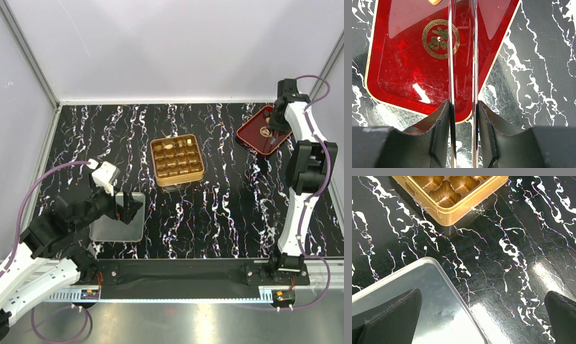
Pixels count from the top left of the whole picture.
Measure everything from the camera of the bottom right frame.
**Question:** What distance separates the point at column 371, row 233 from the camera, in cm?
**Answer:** 38.8 centimetres

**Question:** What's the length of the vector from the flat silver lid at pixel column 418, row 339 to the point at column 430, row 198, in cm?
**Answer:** 21.9 centimetres

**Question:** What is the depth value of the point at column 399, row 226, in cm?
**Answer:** 39.6 centimetres

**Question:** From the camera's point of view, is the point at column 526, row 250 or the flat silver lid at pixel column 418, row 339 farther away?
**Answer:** the point at column 526, row 250

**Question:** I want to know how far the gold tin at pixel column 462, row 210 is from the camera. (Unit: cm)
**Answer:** 38.3 centimetres

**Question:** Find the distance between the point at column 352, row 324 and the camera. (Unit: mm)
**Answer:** 87 millimetres

